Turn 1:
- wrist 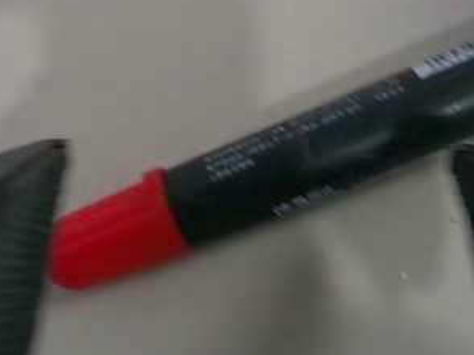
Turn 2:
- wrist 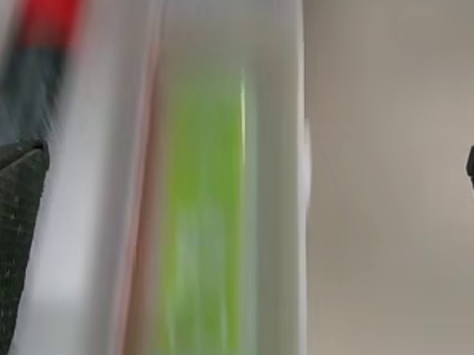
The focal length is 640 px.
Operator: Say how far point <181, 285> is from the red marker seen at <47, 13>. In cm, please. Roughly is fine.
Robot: Close to 8 centimeters.
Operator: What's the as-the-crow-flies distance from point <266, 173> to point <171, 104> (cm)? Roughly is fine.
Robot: Somewhere around 3 centimeters.
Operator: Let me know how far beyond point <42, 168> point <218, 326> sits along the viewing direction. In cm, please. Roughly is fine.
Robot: That's about 4 centimeters.
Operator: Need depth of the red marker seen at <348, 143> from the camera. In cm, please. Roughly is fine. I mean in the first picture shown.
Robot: Its depth is about 12 centimeters.
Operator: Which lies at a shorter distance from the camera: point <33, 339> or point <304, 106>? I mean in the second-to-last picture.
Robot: Closer: point <33, 339>
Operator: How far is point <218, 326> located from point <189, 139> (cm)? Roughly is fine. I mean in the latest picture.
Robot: Around 4 centimeters.
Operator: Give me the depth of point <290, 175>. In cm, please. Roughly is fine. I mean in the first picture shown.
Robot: I'd estimate 12 centimeters.
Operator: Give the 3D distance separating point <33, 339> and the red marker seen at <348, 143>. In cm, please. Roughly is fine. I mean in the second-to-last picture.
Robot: It's about 6 centimeters.
